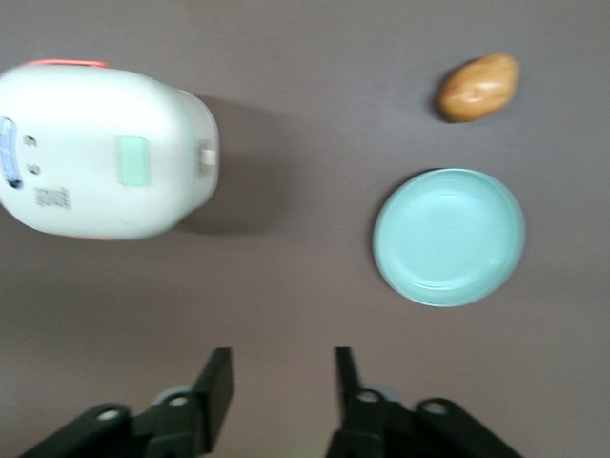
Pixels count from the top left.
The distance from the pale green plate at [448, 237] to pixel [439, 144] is 12.9 centimeters.
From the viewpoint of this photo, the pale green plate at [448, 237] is 51.9 centimeters away.
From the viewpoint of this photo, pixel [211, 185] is 47.2 centimeters away.
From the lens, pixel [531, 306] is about 55.0 centimeters away.
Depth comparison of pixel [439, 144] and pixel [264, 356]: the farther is pixel [264, 356].
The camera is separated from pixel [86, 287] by 56.2 centimeters.
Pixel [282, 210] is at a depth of 52.4 centimeters.
